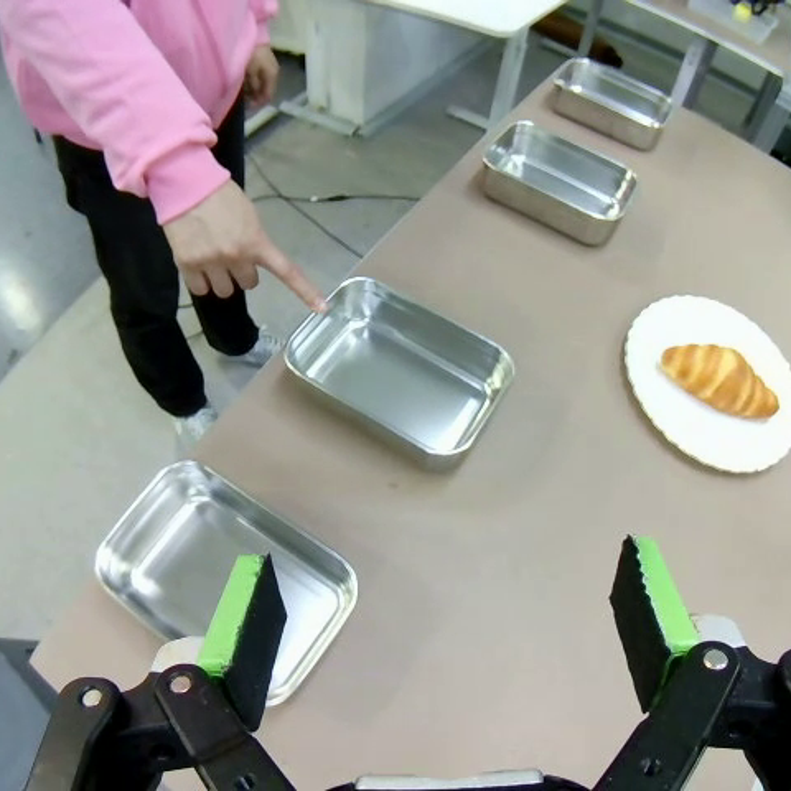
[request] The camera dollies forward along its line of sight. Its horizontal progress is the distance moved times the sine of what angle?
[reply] 31 deg.
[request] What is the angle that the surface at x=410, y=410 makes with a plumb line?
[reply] 89 deg.
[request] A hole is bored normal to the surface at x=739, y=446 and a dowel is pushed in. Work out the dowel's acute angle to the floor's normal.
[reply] 7 deg.
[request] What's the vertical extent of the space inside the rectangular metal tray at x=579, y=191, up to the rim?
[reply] 0.047 meters.
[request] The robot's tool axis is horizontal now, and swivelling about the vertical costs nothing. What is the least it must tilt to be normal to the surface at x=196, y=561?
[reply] 89 deg.
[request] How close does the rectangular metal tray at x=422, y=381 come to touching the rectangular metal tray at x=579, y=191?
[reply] 0.224 meters.
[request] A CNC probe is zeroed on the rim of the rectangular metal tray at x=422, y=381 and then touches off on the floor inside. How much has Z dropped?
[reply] 0.050 meters.
